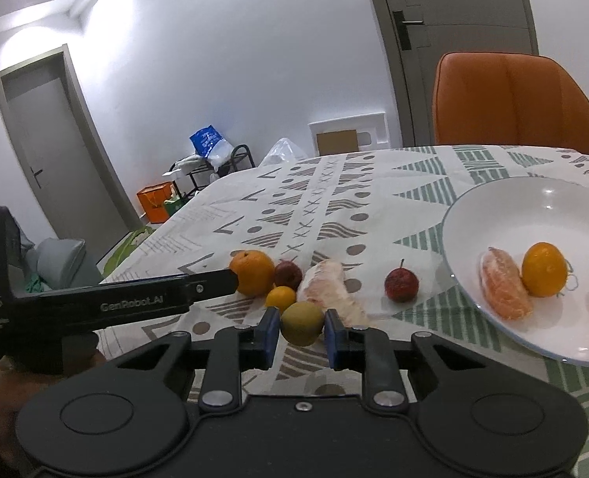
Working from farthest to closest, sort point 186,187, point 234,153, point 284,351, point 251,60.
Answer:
point 186,187 → point 234,153 → point 251,60 → point 284,351

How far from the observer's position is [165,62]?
5.517 feet

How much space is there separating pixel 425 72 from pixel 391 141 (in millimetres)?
462

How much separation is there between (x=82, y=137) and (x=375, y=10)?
2510 millimetres

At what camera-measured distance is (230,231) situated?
36.1 cm

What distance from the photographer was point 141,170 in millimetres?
2385

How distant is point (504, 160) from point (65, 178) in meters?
2.78

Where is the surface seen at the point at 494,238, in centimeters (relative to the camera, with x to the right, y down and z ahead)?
(16.9, -0.1, 20.6)

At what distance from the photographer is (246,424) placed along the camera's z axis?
0.05 meters

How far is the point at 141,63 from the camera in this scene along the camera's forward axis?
173.0cm

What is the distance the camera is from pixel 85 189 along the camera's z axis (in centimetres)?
209.4

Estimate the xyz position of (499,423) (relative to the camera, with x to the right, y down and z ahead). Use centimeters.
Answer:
(4.1, 3.7, 3.9)

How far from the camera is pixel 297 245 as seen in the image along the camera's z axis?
288 mm

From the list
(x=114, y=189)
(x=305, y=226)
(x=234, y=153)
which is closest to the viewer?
(x=305, y=226)

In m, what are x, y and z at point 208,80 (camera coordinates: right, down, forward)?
(-0.583, -1.064, 1.695)

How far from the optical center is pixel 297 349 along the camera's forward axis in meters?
0.19

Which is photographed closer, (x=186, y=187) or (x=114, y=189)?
(x=186, y=187)

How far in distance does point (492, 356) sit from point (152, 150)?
2.59 meters

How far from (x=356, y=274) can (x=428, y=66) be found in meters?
1.51

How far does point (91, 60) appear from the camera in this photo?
5.932 feet

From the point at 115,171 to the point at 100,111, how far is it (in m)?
0.62

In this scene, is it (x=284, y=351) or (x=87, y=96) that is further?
(x=87, y=96)
